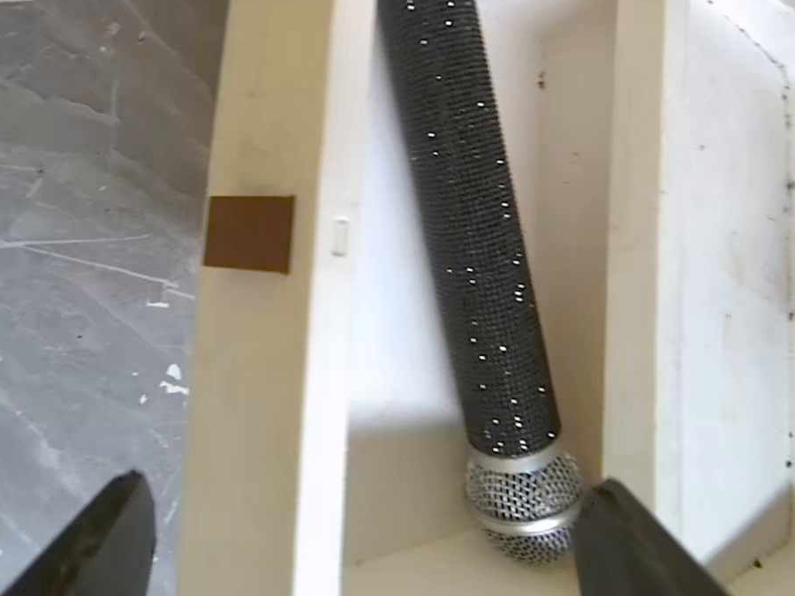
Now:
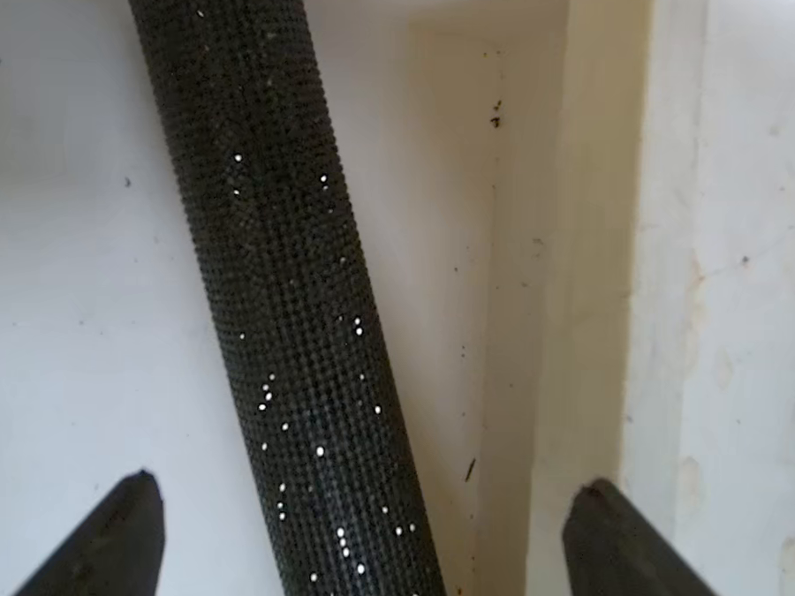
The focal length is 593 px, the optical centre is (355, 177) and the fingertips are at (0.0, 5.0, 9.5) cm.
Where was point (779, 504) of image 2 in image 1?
[719, 298]
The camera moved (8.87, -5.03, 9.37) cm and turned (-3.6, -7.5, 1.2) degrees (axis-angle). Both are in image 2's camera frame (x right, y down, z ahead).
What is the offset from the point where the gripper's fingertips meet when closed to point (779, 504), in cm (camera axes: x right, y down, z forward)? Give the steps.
In image 1: (719, 298)
Lens distortion: small
Corrected for the turn = (719, 298) rotated by (3.6, 7.5, -1.2) degrees = (833, 260)
Shift in y = 260 - 504 = -244 px
Pixels from centre = 260 - 177 = 83 px
Depth = (focal length × move down - pixels from centre × move ahead) / shift = (593 × (-5.03) - 83 × 9.37) / (-244) = (-2982.79 - 777.71) / (-244) = -3760.5 / (-244) = 15.4 cm
Right of the camera ≈ 11.0 cm
Down from the camera ≈ 8.0 cm
From the fingertips = (right, down, depth) - fingertips = (11.0, 8.0, 15.4) - (0.0, 5.0, 9.5) = (11.0, 3.0, 5.9) cm
If I closed now, would that point be between the fingertips? no
